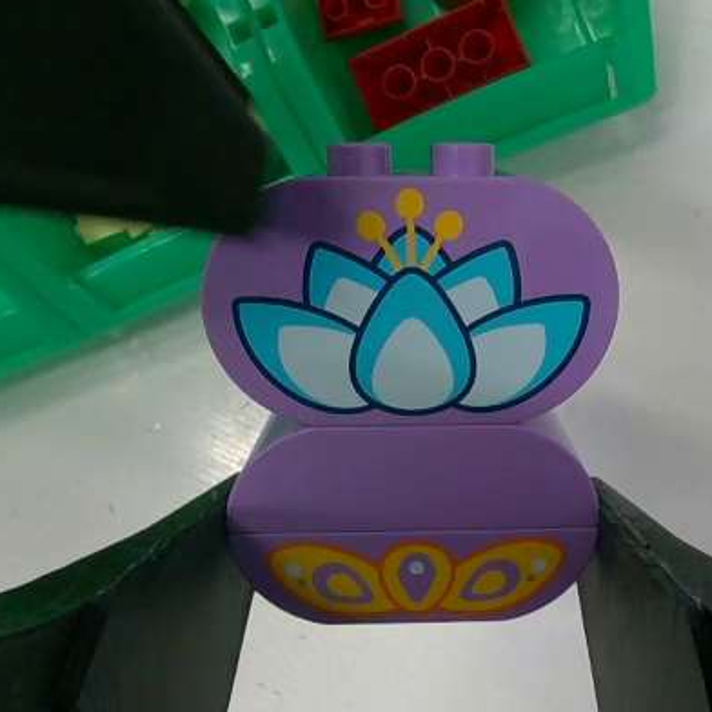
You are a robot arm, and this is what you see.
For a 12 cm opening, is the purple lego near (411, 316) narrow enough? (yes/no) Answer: Yes.
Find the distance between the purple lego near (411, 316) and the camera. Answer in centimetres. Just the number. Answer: 10.8
